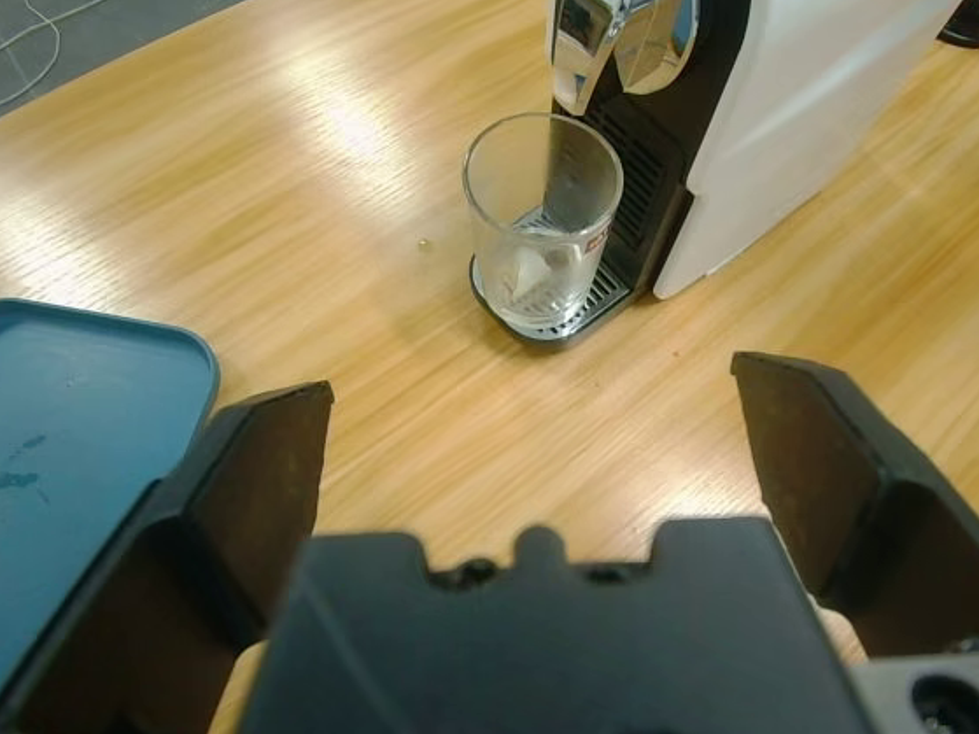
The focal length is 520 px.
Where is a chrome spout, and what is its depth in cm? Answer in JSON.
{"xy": [627, 20], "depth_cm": 17.3}
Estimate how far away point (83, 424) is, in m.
0.293
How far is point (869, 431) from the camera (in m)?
0.080
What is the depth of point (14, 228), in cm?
33.3
